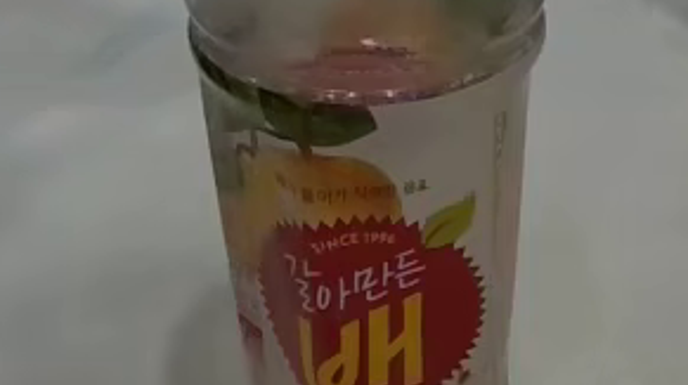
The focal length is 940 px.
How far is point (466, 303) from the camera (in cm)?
19.0
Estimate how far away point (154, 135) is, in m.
0.388
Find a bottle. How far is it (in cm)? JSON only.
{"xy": [367, 15], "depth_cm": 14.9}
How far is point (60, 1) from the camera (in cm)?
48.0
